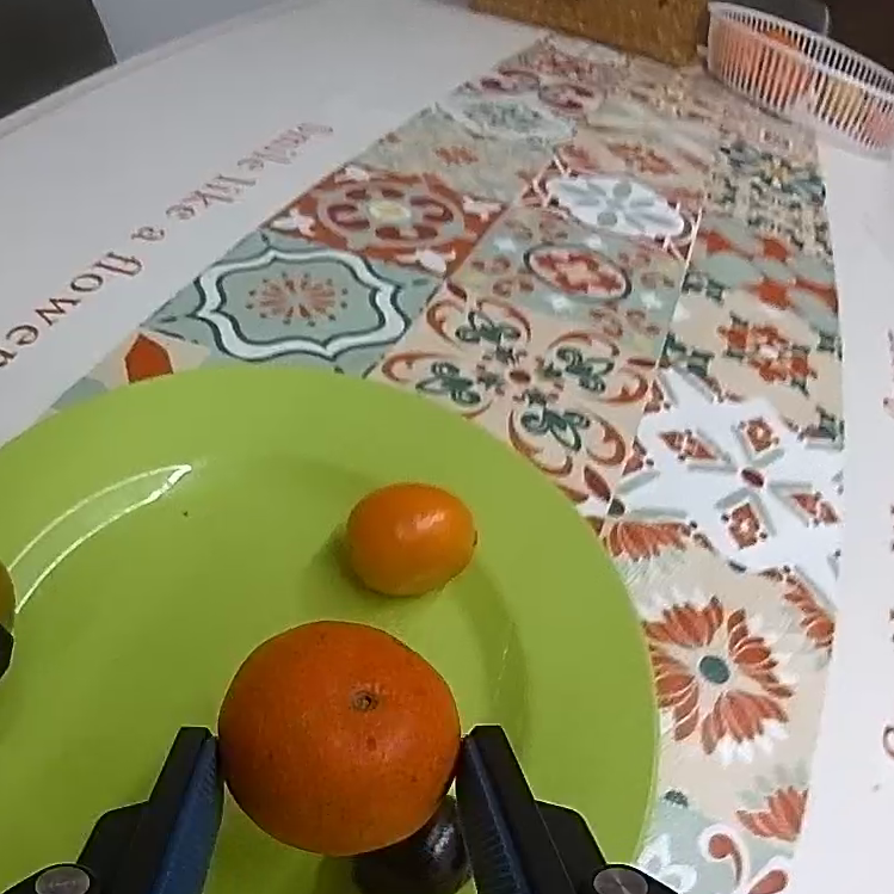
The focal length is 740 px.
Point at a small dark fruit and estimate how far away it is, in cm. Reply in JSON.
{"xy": [419, 870], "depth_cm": 14.8}
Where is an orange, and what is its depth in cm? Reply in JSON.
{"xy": [339, 735], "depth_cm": 11.0}
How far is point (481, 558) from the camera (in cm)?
20.9
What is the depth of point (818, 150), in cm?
49.3
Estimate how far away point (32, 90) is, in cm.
80.3
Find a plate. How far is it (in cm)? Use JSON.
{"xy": [166, 519], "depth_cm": 22.5}
